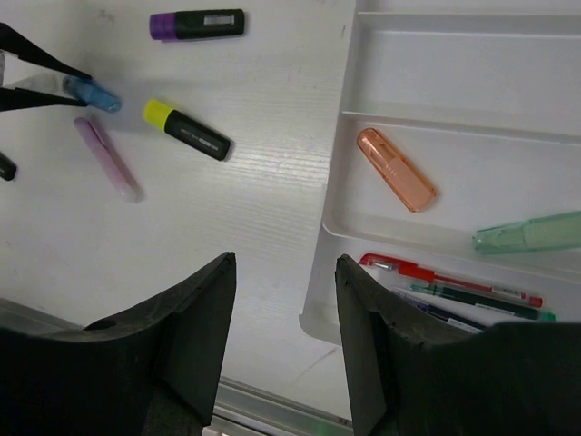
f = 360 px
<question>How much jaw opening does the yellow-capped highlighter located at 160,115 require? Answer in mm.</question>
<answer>~25 millimetres</answer>
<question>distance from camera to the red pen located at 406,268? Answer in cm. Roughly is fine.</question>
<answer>~31 centimetres</answer>
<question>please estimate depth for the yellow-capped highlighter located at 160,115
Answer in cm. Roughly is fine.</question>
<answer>~38 centimetres</answer>
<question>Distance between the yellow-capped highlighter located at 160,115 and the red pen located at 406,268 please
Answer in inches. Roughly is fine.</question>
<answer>~12 inches</answer>
